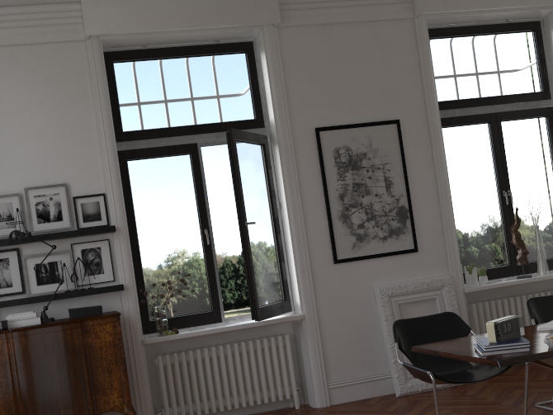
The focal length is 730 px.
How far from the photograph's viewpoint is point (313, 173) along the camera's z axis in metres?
7.13

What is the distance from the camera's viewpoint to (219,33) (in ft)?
23.2

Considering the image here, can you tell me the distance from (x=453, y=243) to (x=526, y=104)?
1.88 metres

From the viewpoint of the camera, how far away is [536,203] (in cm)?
814

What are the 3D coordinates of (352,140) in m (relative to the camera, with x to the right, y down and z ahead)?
(0.74, -0.64, 7.27)

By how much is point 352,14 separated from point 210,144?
1.88 m

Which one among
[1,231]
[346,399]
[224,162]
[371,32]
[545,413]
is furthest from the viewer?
[224,162]

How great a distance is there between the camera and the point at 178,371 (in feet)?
21.9

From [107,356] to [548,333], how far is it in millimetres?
3273

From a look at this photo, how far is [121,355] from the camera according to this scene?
19.0ft

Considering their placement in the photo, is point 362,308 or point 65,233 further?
point 362,308

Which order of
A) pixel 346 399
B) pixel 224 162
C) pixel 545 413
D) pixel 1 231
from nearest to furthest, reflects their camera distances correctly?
pixel 545 413
pixel 1 231
pixel 346 399
pixel 224 162

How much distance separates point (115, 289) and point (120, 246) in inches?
16.2

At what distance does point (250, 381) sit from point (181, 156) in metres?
2.25

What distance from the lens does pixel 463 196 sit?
7894mm

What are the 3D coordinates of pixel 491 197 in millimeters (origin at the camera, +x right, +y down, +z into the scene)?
(2271, -95, 7988)

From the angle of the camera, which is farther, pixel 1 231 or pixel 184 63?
pixel 184 63

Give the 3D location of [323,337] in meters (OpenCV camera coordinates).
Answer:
(0.45, 1.25, 6.98)

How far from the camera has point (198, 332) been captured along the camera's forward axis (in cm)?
661

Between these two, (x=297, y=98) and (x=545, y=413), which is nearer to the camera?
(x=545, y=413)

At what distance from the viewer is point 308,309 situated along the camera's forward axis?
6.94 m

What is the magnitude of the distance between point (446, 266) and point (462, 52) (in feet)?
7.65

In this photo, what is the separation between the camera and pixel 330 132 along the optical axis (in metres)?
7.21
